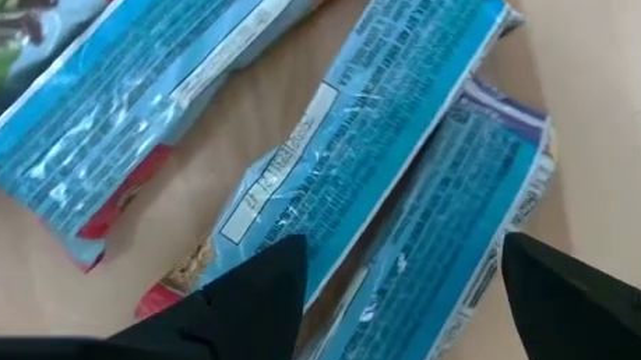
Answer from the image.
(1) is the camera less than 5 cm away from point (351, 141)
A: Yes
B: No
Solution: B
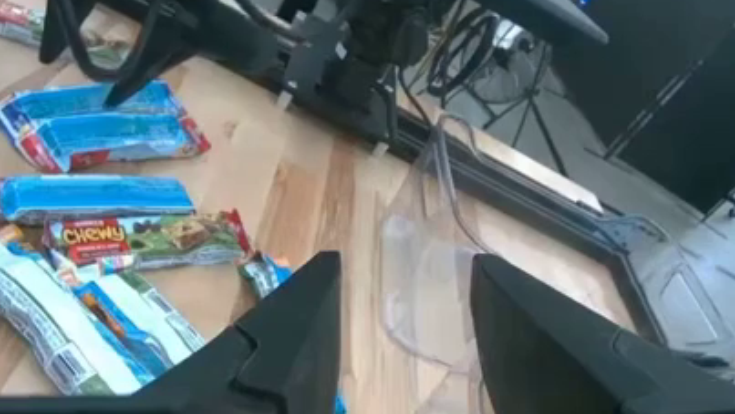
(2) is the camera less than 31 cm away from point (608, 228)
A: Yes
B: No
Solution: B
